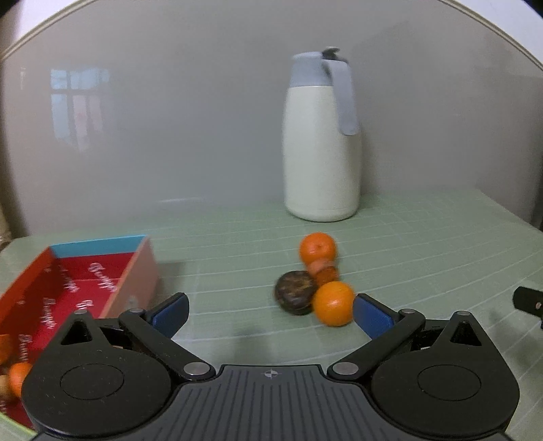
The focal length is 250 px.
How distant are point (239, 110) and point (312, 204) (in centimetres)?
21.1

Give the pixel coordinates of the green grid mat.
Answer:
[238,258]

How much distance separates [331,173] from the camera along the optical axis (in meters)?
0.343

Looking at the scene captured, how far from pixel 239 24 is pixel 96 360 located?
49.1 cm

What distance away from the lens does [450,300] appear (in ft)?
0.677

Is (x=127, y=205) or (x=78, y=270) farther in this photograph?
(x=127, y=205)

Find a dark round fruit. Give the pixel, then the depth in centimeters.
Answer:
(294, 297), 21.1 centimeters

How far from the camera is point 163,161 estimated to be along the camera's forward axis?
427 millimetres

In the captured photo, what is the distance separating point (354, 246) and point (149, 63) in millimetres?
463

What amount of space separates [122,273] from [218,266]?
0.397 ft

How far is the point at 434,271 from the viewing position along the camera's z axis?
0.824 feet

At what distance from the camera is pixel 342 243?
324mm

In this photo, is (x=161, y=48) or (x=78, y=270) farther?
(x=161, y=48)

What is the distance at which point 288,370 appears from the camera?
0.200 feet

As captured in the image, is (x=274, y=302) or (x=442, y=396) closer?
(x=442, y=396)

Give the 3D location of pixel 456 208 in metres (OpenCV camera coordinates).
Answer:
(0.375, -0.053, 0.411)

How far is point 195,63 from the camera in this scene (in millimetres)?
355

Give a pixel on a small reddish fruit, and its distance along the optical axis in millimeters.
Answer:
[322,270], 234 millimeters

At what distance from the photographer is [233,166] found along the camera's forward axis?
44.6 cm

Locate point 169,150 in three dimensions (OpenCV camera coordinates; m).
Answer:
(-0.187, -0.154, 0.420)

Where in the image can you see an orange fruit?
[19,377]
